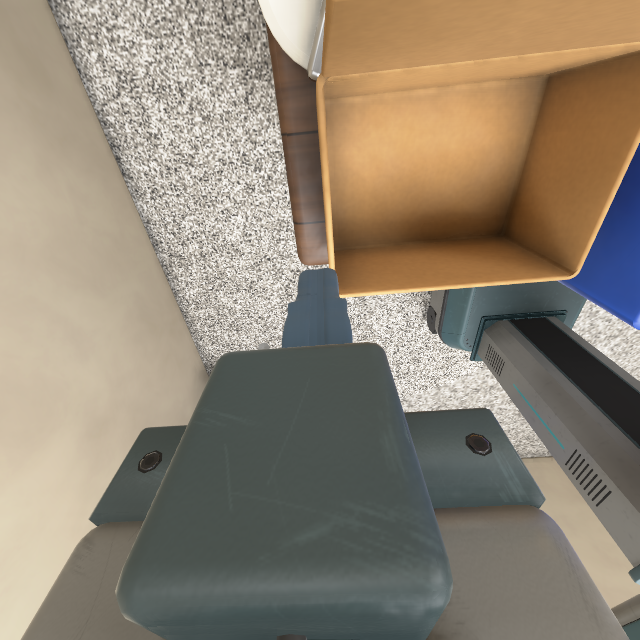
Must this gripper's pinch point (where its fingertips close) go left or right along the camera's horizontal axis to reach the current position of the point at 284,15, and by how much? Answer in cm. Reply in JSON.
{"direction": "left", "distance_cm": 2.9}

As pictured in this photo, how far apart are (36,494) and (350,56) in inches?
36.33

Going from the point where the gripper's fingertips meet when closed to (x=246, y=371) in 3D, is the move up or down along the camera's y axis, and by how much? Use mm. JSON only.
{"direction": "down", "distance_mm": 32}

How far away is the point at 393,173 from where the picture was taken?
0.992 feet

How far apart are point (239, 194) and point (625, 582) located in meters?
2.53

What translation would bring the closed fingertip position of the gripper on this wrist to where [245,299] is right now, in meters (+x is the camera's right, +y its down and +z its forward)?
(-0.324, -0.067, 1.050)

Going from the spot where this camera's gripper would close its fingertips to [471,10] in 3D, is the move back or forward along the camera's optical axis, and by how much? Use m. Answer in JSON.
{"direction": "back", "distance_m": 0.079}

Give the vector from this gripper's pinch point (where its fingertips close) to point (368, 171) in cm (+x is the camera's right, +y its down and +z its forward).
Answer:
(5.3, -13.7, 13.4)

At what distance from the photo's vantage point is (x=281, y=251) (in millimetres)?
1098

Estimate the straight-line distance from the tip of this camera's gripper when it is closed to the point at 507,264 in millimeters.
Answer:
217

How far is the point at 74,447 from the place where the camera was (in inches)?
27.20

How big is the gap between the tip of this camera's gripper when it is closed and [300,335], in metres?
0.07

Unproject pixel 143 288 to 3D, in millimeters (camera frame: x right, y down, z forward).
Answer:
(-629, -112, 994)

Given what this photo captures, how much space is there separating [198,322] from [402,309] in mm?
931

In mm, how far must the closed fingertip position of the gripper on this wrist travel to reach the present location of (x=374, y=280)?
118

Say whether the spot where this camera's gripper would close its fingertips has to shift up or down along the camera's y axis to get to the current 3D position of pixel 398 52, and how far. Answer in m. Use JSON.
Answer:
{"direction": "up", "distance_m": 0.102}

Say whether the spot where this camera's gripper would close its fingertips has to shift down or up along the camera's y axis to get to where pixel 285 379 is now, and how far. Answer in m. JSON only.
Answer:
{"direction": "down", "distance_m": 0.032}

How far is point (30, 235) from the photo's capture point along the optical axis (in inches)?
24.66

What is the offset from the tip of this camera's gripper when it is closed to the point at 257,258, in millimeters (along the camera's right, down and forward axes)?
(-249, -223, 946)

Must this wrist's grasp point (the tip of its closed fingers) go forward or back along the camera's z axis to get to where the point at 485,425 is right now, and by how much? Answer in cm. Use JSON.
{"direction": "back", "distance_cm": 10.8}
